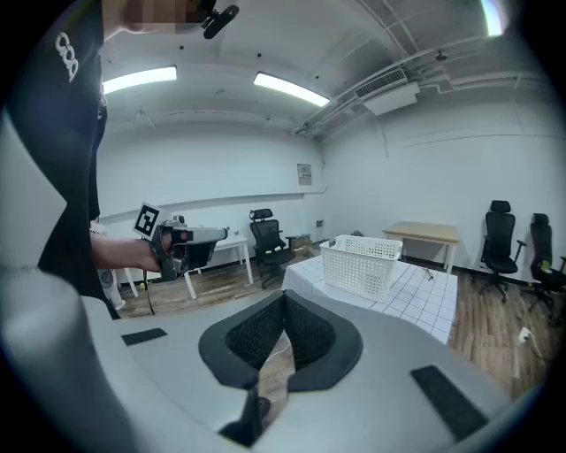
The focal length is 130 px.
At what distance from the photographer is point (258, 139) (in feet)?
8.997

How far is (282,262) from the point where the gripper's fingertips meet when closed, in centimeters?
179.4

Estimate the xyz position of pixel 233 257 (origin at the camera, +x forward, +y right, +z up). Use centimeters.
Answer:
(271.9, -109.2, -69.6)

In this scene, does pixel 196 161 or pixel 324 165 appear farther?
pixel 324 165

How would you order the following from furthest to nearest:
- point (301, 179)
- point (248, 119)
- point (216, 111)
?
point (301, 179) > point (248, 119) > point (216, 111)

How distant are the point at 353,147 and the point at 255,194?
2.575m

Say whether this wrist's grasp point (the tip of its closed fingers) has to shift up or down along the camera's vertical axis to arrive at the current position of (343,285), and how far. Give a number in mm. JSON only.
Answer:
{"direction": "down", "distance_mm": 237}

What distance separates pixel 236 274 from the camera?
2351 mm

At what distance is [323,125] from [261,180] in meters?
2.094

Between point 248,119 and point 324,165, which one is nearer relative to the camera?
point 248,119

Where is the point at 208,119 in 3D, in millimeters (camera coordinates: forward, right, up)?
(2119, -1566, 2184)

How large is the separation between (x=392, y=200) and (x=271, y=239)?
250.3 centimetres

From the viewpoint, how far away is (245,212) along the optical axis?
2807 mm

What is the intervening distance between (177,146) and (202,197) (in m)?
1.179

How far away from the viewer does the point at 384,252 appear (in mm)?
611

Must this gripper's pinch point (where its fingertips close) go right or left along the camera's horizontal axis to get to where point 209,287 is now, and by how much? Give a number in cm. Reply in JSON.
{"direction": "left", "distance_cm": 123.5}

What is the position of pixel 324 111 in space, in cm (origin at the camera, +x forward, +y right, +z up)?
(237.0, 89.0, 254.2)

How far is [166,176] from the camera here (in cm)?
195.8

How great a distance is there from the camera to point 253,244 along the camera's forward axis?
2935 millimetres

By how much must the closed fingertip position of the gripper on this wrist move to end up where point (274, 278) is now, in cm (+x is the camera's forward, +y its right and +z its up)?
(204.9, -15.1, -83.6)

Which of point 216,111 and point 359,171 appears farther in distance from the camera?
point 359,171

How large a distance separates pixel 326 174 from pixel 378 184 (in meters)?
1.528

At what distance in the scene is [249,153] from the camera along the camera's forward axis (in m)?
2.685

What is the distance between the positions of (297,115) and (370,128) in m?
1.686

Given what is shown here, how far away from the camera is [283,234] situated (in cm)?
327.6

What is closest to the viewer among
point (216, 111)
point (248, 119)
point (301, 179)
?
point (216, 111)

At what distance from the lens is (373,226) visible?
2.648 m
